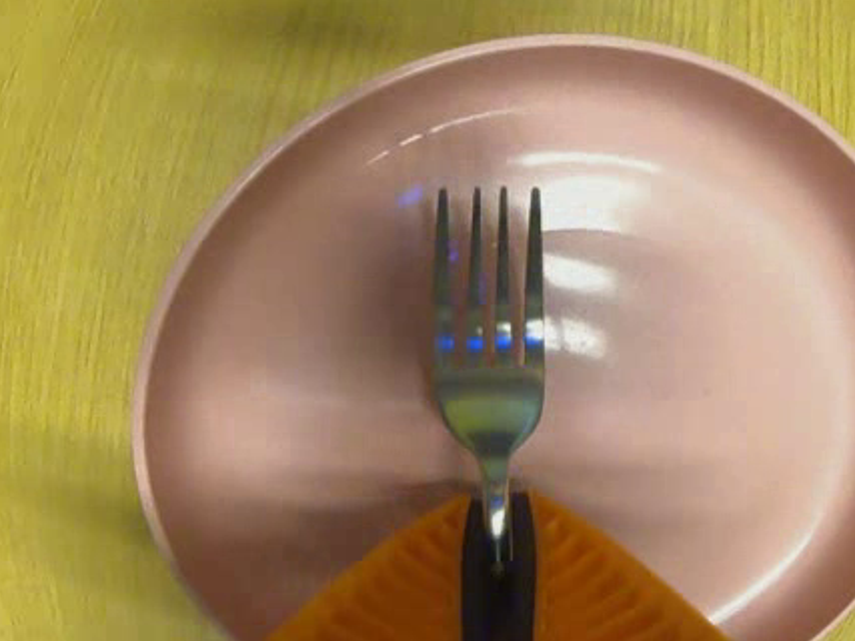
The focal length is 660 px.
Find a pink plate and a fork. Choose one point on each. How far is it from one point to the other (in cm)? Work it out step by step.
Pink plate: pixel (735, 441), depth ≈ 16.2 cm
Fork: pixel (485, 361), depth ≈ 14.2 cm
Offset across the image ≈ 7.3 cm
Depth offset = 16.2 - 14.2 = 2.0 cm
Distance = sqrt(offset across the image^2 + depth offset^2) = sqrt(7.3^2 + 2.0^2) = 7.6 cm
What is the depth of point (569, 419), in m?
0.155
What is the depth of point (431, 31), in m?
0.164
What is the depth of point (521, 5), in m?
0.169
